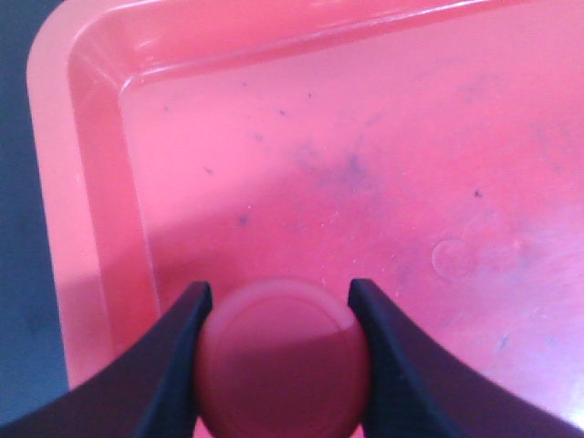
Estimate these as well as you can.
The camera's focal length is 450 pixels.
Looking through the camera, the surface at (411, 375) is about 0.075 m away.
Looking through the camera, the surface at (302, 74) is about 0.206 m away.
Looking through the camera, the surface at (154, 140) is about 0.198 m away.
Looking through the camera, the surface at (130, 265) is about 0.172 m away.
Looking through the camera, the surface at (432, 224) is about 0.191 m away.
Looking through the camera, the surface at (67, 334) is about 0.149 m away.
